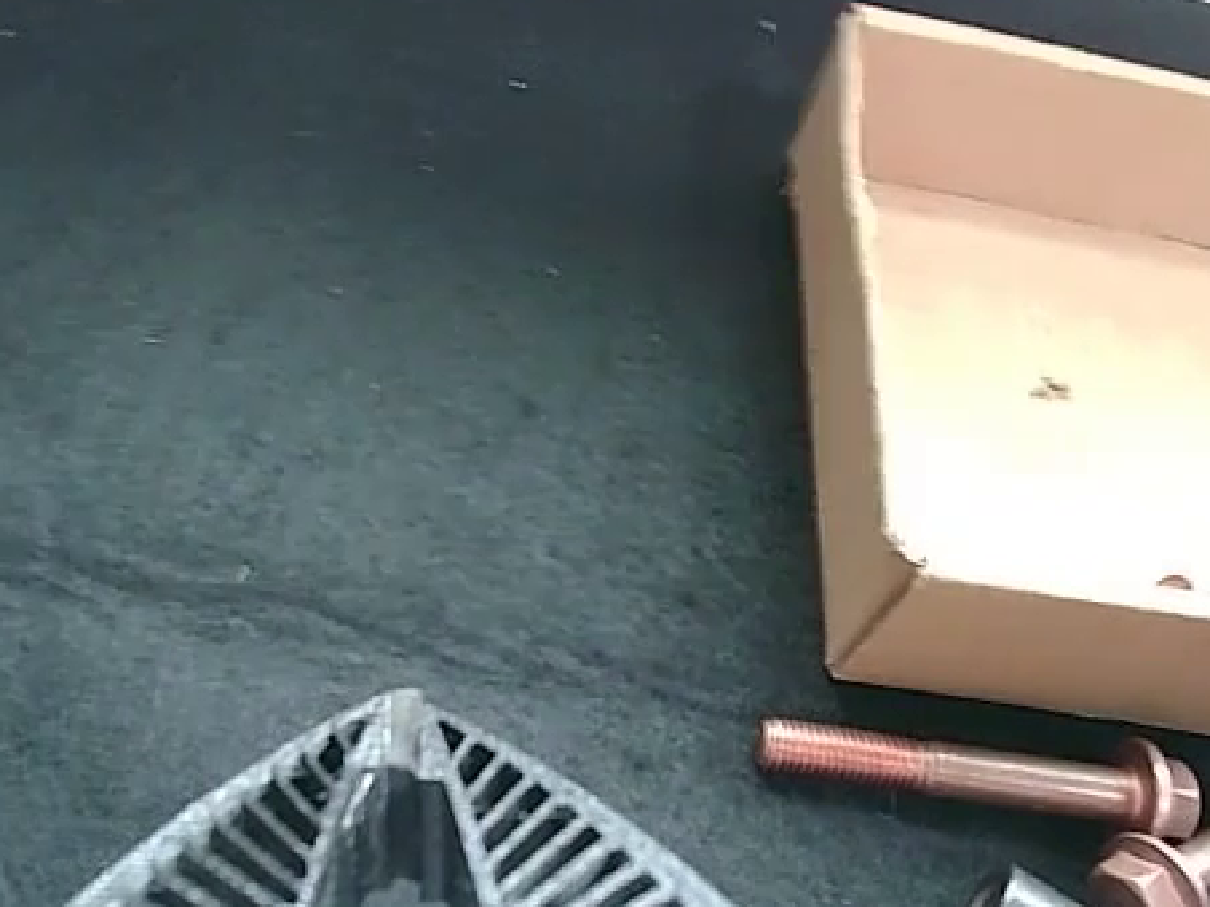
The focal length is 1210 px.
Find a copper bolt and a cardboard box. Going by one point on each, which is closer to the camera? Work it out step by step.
Copper bolt: at (1149, 793), depth ≈ 20.3 cm
Cardboard box: at (1104, 279), depth ≈ 30.2 cm
Compare the depths: 20.3 < 30.2
Answer: copper bolt
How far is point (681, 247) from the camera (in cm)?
29.4
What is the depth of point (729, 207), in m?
0.306
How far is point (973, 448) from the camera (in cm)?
26.2
